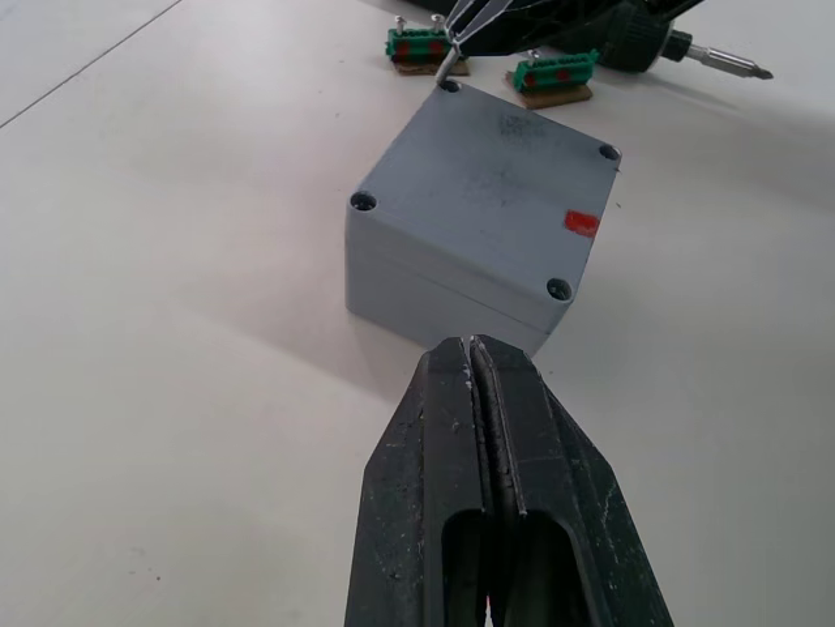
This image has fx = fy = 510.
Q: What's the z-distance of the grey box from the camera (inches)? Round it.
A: 6
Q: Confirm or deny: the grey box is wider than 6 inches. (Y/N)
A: N
